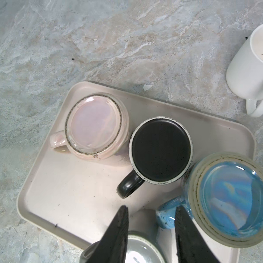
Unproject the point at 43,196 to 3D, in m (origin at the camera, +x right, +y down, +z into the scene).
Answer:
(-0.161, 0.113, 0.296)

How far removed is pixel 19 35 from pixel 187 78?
0.465 metres

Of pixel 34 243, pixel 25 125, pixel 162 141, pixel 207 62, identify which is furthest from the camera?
pixel 25 125

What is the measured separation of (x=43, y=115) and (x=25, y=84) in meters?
0.097

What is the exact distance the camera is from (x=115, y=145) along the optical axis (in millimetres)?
180

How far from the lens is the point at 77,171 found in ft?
0.976

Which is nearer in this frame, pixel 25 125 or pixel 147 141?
pixel 147 141

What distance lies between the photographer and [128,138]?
0.192 meters

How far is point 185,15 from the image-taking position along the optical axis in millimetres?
357

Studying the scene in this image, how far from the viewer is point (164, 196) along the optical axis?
0.839 ft

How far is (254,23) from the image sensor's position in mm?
313

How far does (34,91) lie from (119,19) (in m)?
0.268

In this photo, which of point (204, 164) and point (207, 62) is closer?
point (204, 164)

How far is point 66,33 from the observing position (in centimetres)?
40.6

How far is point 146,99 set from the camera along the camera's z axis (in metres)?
0.308

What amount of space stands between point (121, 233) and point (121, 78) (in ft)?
1.026

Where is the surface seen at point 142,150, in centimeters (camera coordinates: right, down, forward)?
(1.5, 2.2, 18.9)
